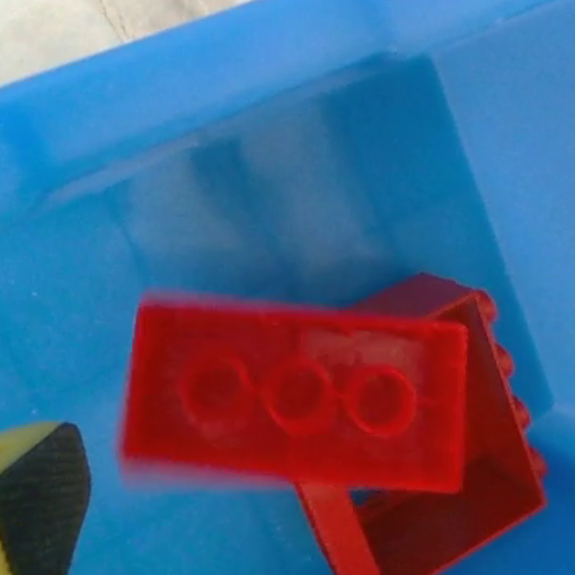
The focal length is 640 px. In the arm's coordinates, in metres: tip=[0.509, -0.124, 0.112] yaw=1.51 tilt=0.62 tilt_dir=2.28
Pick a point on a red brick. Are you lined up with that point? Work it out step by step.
Red brick: at (296, 392)
Going straight down, the gripper lands at: (278, 399)
Offset right in the image ≈ 0.004 m
Offset up in the image ≈ 0.000 m
Image right, in the arm's axes = (cos(yaw), sin(yaw)) = (cos(1.51), sin(1.51)) = (0.061, 0.998)
Image up, in the arm's axes = (-sin(yaw), cos(yaw)) = (-0.998, 0.061)
Move = offset right * image right + offset up * image up = 0.004 * (0.061, 0.998) + 0.000 * (-0.998, 0.061) = (0.000, 0.004) m
New position = tip + move = (0.509, -0.124) + (0.000, 0.004) = (0.509, -0.120) m
Length of the move = sqrt(0.000^2 + 0.004^2) = 0.004 m
Lined up (within 0.02 m)? 0.004 < 0.02, so yes
